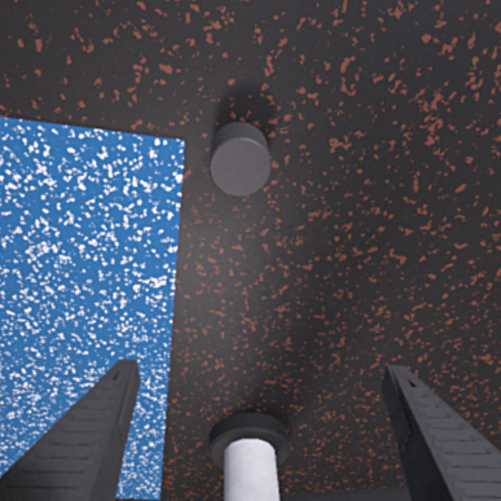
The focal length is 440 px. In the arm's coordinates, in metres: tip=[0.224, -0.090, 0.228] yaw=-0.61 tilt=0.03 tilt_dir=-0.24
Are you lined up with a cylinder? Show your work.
Cylinder: at (240, 159)
Going straight down, the gripper lands at: (243, 160)
Gap right in the picture ≈ -0.002 m
Gap up in the picture ≈ 0.000 m
Picture right, in the arm's axes = (cos(yaw), sin(yaw)) = (cos(-0.61), sin(-0.61)) = (0.820, -0.573)
Picture up, in the arm's axes = (-sin(yaw), cos(yaw)) = (0.573, 0.820)
Move = gap right × picture right + gap up × picture up = -0.002 × (0.820, -0.573) + 0.000 × (0.573, 0.820) = (-0.002, 0.001) m
Target = tip + move = (0.224, -0.090) + (-0.002, 0.001) = (0.222, -0.089) m
Length of the move = √((-0.002)² + 0.001²) = 0.002 m
Lined up (within 0.02 m)? 0.002 < 0.02, so yes
